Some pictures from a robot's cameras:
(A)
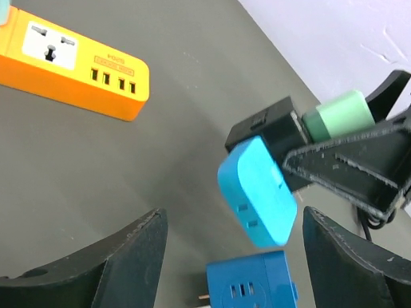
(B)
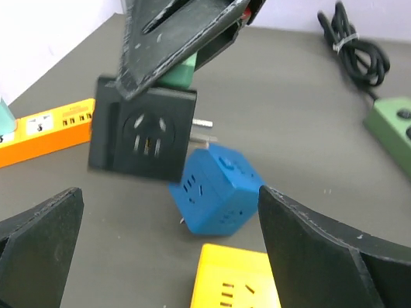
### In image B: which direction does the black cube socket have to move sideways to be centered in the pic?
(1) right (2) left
1

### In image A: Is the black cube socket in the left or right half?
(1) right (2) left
1

